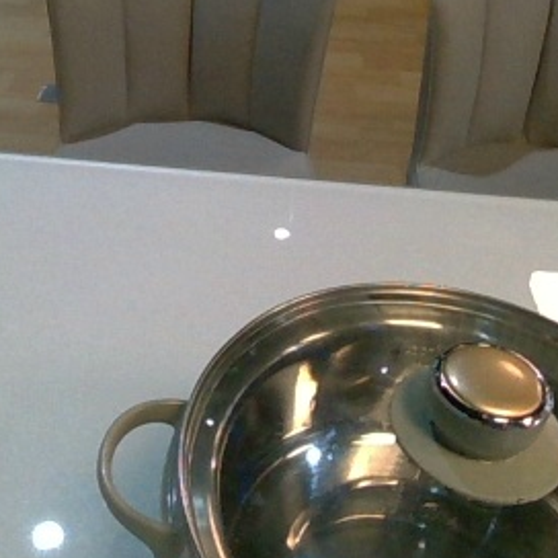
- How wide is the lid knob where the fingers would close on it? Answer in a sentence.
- It's about 4.5cm across.
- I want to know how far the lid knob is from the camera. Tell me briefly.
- About 31.0cm from the camera.
